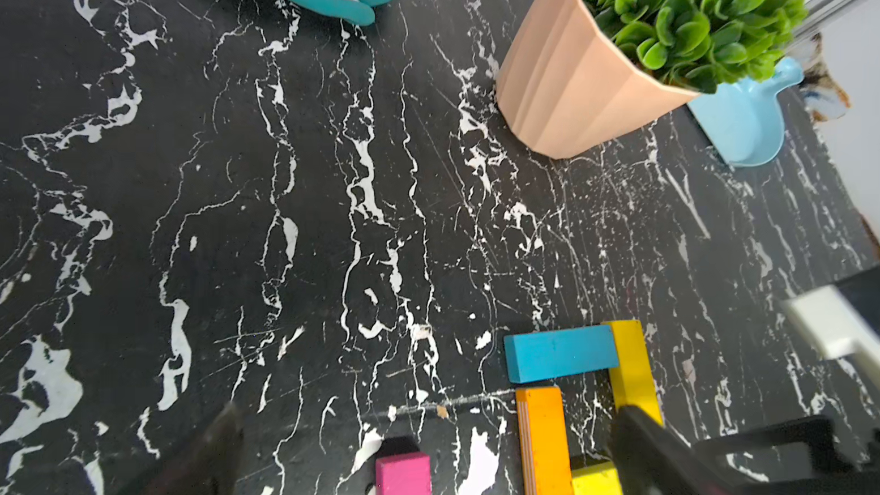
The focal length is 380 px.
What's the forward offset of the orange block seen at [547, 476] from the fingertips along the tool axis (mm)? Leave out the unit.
82
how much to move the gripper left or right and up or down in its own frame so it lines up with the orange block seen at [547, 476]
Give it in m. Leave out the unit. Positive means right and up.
(0.074, -0.161)
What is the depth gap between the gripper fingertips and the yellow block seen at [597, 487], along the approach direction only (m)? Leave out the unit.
0.085
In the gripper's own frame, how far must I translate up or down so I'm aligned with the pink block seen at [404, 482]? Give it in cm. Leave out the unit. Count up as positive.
-13.3
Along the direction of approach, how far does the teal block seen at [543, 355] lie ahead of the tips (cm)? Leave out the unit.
13.4
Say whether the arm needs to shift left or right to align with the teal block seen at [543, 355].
right
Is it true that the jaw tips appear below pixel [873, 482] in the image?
no
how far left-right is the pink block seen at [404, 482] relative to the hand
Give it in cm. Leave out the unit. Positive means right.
-1.5
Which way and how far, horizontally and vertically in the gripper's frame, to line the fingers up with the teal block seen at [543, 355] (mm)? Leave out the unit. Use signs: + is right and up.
(79, -117)
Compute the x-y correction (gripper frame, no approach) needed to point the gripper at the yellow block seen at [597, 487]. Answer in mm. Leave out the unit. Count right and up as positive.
(109, -177)
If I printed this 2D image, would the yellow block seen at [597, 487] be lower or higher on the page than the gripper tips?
lower
